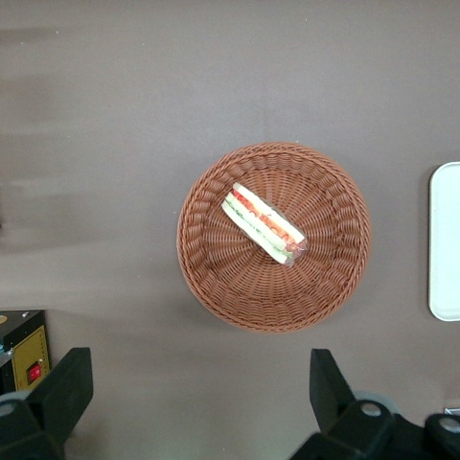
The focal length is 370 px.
will need to grip the sandwich, how wide is it
In inches, please.

2.1 in.

Find the true width of the basket. In inches, please.

11.5 in.

Range to the basket (inches)?

23.9 in.

